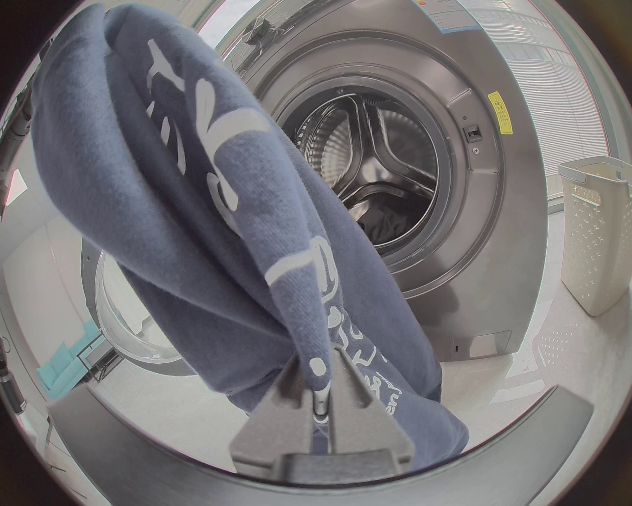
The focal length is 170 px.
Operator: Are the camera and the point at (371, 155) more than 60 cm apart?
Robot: No
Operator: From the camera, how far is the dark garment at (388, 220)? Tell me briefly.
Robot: Looks like 35.3 cm.
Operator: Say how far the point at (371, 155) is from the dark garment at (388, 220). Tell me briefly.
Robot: Approximately 22.8 cm.
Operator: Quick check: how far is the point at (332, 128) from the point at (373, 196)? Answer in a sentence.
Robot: It comes to 25.9 cm.
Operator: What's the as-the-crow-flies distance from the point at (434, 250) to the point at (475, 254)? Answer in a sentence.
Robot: My estimate is 6.3 cm.
